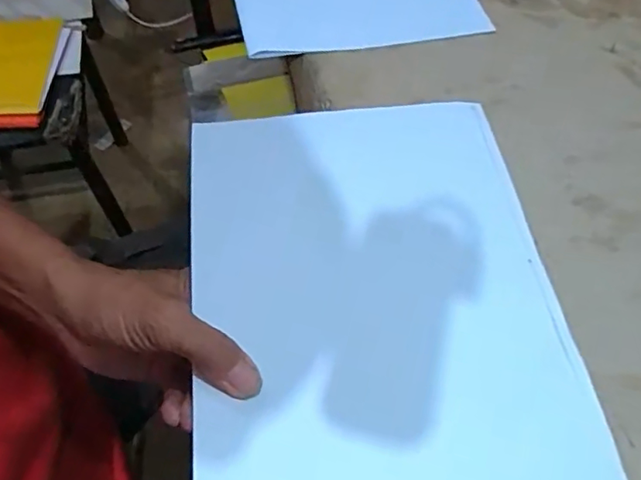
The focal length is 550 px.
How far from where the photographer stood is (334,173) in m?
0.38

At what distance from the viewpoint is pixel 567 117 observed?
1.433 ft

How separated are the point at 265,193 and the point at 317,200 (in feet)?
0.12

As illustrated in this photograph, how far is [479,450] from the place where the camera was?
285 millimetres

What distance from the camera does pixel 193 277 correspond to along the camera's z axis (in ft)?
1.12

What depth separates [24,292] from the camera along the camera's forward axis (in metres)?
0.33

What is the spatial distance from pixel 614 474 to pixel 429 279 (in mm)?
135

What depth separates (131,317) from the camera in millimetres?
299

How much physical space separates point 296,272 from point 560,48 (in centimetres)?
30.9

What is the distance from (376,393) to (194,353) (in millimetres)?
103

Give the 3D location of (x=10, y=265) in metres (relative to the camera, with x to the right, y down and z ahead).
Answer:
(-0.194, 0.016, 0.327)

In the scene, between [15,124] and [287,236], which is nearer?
[287,236]

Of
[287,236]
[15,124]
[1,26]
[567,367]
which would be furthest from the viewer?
[1,26]

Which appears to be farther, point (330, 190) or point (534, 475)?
point (330, 190)

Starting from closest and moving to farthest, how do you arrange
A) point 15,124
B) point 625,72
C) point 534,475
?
point 534,475 → point 625,72 → point 15,124

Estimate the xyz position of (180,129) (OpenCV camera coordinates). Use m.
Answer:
(-0.344, -0.270, 1.319)

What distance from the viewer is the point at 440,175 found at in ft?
1.24

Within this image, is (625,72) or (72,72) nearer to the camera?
(625,72)

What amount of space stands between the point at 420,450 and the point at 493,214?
16.1 centimetres

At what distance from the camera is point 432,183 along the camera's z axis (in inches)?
14.77

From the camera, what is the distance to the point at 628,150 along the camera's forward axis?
0.42m

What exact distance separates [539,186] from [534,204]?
0.051 ft

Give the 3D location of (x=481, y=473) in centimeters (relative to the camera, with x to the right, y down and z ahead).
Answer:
(7.9, 11.7, 27.8)
